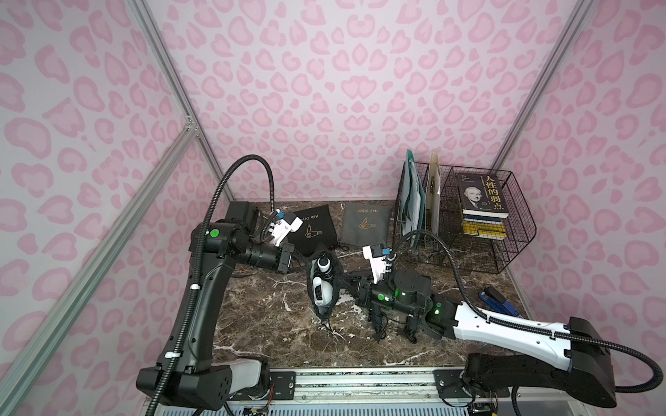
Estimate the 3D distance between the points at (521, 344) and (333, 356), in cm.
52.9
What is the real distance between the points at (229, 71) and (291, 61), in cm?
20.6
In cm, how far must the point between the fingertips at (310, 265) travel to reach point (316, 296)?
8.7
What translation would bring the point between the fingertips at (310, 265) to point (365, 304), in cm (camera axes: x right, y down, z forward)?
13.1, 8.1, -5.5
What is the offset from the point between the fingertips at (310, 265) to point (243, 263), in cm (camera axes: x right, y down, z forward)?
-12.8, -2.2, -10.1
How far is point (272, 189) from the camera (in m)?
0.590
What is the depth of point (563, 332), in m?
0.437
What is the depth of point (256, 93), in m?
0.903
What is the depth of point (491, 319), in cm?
49.6
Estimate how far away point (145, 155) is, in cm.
74.9
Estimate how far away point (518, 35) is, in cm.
77.4
